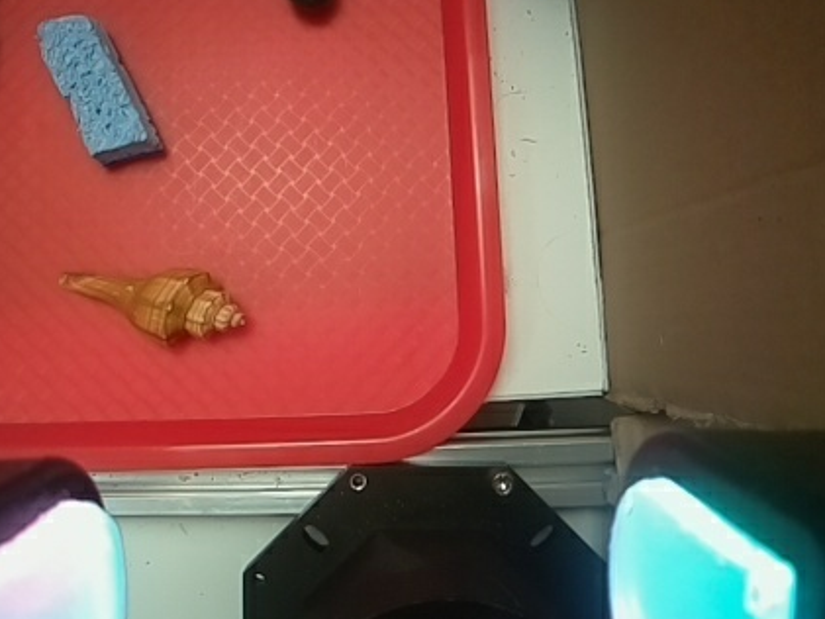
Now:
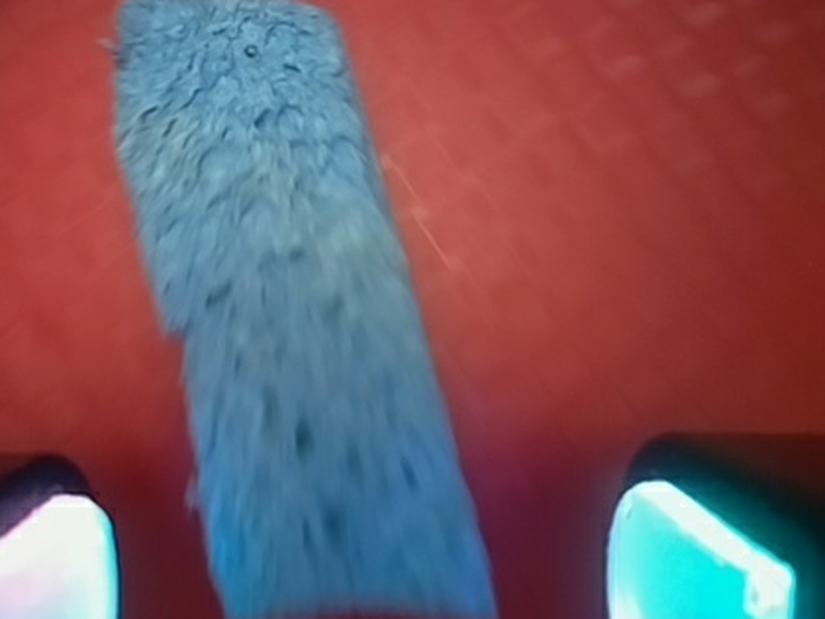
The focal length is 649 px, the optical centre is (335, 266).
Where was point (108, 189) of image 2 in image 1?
[49, 81]
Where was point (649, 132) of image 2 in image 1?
[202, 23]
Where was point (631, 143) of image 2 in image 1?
[197, 27]
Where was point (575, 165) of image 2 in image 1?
[180, 38]
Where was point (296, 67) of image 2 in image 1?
[82, 30]
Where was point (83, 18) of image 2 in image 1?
[30, 35]
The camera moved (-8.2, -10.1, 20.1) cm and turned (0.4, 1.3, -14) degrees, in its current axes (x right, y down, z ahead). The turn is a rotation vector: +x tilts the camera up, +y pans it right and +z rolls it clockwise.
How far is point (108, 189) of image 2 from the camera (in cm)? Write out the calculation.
In image 1: (49, 81)
Lens distortion: small
With the camera's turn undone = (49, 81) rotated by (-0.4, -1.3, 14) degrees = (85, 18)
Parallax in y = 18 - 189 = -171 px
Pixels from centre = 18 - 266 = -248 px
Depth = (focal length * move down - pixels from centre * move ahead) / parallax = (649 * (-10.1) - (-248) * 20.1) / (-171) = (-6554.9 - (-4984.8)) / (-171) = -1570.1 / (-171) = 9.2 cm
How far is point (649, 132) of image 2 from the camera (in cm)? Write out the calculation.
In image 1: (202, 23)
Lens distortion: small
With the camera's turn undone = (202, 23) rotated by (-0.4, -1.3, 14) degrees = (250, 0)
Parallax in x = 250 - 649 = -399 px
Pixels from centre = 250 - 335 = -85 px
Depth = (focal length * move right - pixels from centre * move ahead) / parallax = (649 * (-8.2) - (-85) * 20.1) / (-399) = (-5321.8 - (-1708.5)) / (-399) = -3613.3 / (-399) = 9.1 cm
